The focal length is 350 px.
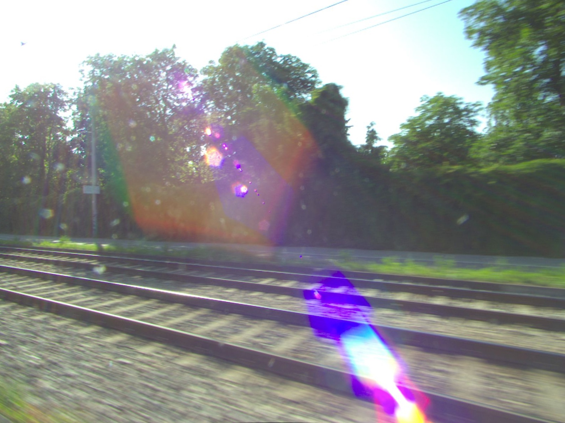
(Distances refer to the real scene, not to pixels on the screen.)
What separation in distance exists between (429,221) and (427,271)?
487 centimetres

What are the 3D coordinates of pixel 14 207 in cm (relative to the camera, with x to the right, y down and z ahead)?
(-2338, -31, 2961)

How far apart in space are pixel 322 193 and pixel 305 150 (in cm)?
213

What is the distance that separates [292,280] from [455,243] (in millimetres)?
6886

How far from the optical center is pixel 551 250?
10951 mm

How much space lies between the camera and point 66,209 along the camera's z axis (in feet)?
82.3

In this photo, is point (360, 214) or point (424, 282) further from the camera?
point (360, 214)

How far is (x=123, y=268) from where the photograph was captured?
10943 mm

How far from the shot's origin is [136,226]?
2092 centimetres

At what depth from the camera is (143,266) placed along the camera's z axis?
11.3 meters

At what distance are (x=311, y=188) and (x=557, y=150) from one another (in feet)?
32.5

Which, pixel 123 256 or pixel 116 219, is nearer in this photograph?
pixel 123 256

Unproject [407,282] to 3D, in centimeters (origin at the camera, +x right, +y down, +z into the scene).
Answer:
(280, 154, 781)

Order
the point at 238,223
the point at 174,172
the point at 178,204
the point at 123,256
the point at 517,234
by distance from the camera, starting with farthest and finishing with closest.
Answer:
the point at 174,172, the point at 178,204, the point at 238,223, the point at 123,256, the point at 517,234

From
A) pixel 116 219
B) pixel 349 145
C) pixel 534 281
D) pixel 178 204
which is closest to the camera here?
pixel 534 281

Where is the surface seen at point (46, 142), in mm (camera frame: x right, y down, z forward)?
(-24249, -6820, 35095)

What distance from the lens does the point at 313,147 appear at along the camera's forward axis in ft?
50.4

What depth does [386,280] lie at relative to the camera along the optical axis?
8086 mm

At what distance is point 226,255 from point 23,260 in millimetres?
7931

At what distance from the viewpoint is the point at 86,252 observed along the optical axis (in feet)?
47.8

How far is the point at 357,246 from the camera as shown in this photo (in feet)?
45.9

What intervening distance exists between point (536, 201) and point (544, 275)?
483 centimetres

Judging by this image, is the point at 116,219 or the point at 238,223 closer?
the point at 238,223
